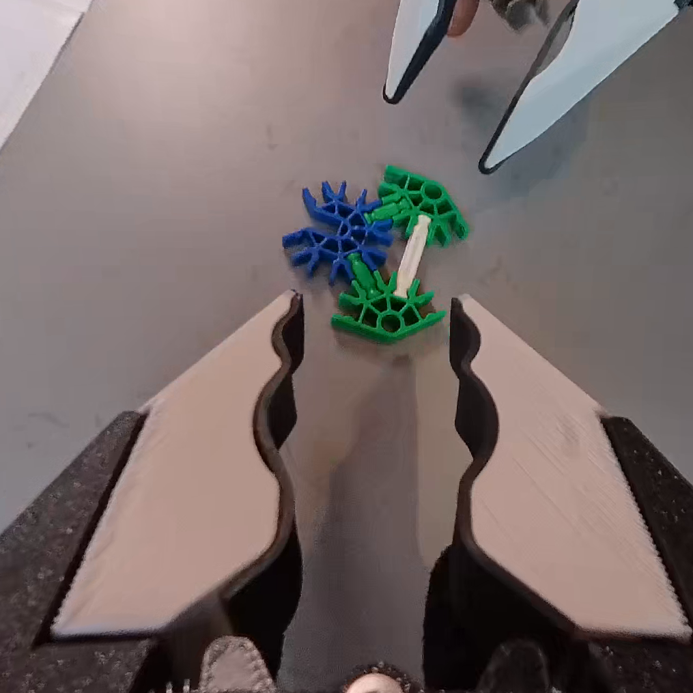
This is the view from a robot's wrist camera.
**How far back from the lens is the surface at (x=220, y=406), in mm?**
98 mm.

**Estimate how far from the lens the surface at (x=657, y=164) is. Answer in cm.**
21.8 cm.

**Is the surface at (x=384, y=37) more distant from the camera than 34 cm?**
No.

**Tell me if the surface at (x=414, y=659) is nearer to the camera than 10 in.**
Yes.

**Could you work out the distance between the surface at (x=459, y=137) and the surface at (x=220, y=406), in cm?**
16.1 cm.

